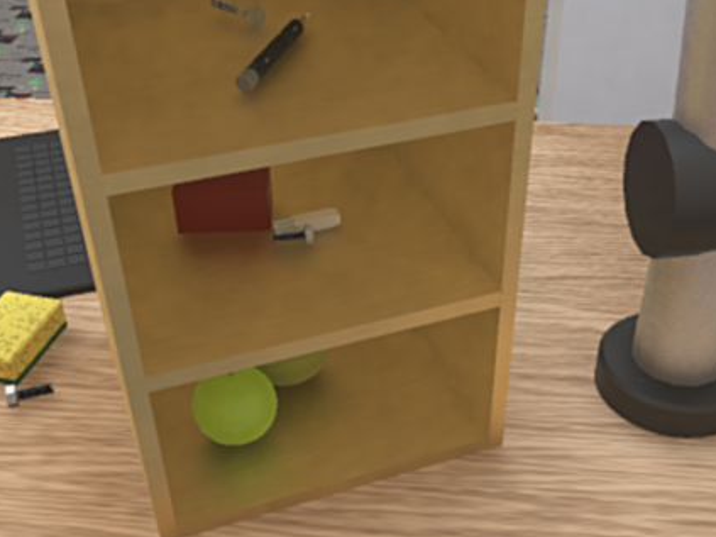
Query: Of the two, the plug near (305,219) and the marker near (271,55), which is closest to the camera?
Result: The marker is closer.
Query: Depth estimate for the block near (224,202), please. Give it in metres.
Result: Its depth is about 0.727 m.
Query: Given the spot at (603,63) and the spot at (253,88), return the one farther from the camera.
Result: That's the spot at (603,63).
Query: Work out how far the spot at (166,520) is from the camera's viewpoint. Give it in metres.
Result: It's roughly 0.681 m from the lens.
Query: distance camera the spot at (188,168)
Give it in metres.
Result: I'd say 0.542 m.
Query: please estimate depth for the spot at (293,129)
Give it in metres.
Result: The spot at (293,129) sits about 0.566 m away.
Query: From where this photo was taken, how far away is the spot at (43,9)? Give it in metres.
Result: Approximately 0.472 m.
